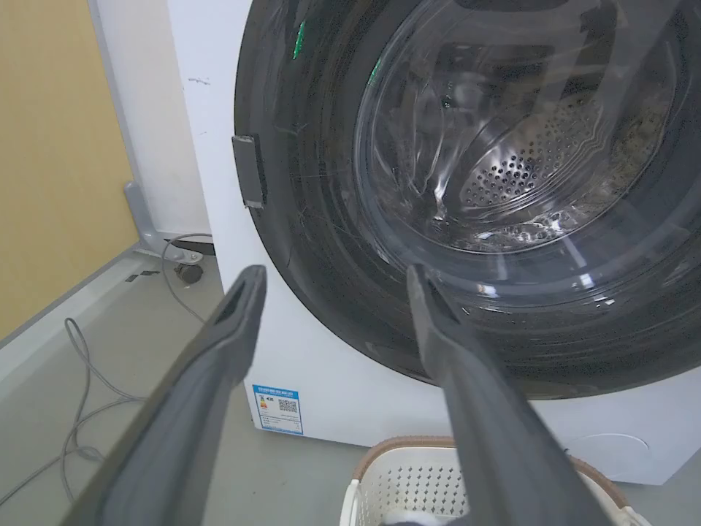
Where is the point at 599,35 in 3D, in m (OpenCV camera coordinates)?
(0.194, -0.177, 0.265)

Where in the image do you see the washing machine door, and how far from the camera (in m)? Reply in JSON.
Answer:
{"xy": [537, 182], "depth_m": 0.349}

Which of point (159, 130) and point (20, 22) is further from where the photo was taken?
point (159, 130)

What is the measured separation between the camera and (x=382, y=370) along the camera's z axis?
1.449 feet

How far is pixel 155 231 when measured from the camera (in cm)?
100.6

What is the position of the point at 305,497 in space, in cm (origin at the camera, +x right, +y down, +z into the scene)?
(-6.6, 33.9, 51.4)

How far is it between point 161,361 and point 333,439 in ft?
1.362

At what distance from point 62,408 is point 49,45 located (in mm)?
713

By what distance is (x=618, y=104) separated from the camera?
301 mm

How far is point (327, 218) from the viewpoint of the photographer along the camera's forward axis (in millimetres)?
331

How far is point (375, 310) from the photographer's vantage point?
1.197ft

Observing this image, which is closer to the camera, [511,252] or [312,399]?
[511,252]

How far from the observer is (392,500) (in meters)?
0.466

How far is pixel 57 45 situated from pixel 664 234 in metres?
1.044

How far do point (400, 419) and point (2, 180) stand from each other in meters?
0.830

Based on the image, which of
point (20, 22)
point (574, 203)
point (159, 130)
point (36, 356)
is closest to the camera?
point (574, 203)

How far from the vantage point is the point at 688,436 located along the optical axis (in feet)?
1.403

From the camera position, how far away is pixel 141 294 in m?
0.927
